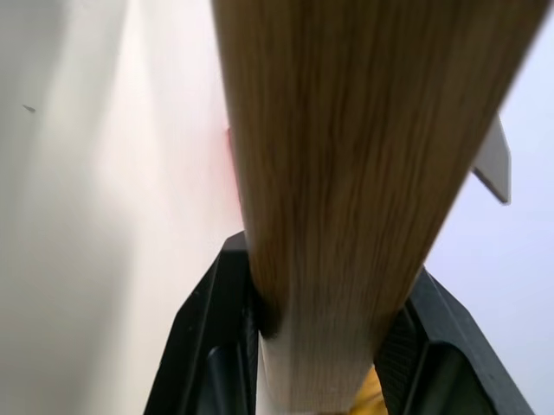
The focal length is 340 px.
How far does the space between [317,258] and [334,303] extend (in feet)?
0.040

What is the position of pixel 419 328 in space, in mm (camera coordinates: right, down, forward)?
(25, 21, 59)

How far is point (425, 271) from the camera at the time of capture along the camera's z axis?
69 mm

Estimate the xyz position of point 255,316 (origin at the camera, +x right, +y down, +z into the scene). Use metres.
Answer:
(-0.003, 0.023, 0.070)

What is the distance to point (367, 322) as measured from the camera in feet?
0.216

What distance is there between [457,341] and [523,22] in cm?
4.8

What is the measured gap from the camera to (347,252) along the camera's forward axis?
5.4 cm

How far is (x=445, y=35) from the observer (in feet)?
0.118

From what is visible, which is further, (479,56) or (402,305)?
(402,305)

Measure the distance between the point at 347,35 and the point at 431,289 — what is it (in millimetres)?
50

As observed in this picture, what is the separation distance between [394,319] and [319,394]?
4.6 centimetres

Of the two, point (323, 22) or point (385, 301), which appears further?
point (385, 301)

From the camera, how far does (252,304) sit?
67 millimetres

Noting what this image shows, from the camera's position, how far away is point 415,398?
0.201 ft

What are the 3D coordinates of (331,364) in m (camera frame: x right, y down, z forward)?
(0.014, 0.037, 0.081)

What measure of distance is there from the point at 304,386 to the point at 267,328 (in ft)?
0.108

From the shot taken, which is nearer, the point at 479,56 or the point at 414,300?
the point at 479,56

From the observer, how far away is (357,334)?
2.71 inches

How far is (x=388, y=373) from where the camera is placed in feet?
0.229

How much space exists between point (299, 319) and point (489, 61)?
0.051 metres

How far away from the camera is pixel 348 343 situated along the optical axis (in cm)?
7.2
